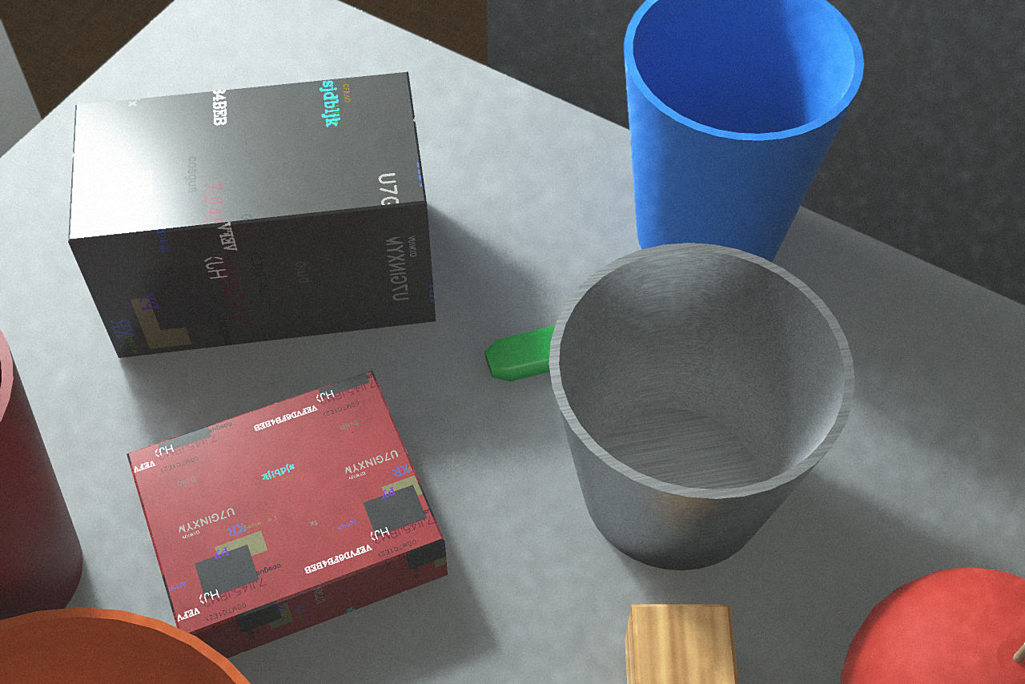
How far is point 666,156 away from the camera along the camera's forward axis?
0.456m

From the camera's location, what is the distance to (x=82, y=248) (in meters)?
0.445

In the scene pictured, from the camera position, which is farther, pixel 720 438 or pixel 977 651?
pixel 720 438

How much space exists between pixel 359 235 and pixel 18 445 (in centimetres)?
13.9

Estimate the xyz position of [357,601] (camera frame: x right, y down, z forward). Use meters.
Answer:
(-0.051, 0.085, 0.438)

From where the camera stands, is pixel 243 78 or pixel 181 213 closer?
pixel 181 213

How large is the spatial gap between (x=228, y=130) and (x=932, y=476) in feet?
0.903

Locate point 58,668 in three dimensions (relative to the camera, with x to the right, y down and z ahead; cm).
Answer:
(-13.7, 9.9, 40.6)

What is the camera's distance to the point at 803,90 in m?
0.491

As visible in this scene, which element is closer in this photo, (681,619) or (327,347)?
(681,619)

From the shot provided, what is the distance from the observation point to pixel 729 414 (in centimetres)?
47.4

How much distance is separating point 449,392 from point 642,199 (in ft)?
0.330

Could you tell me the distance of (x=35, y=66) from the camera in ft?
6.263

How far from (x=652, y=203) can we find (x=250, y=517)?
182 millimetres

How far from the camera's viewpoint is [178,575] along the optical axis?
0.421m

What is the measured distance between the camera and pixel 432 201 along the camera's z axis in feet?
1.779

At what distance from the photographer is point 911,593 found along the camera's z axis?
38.6cm
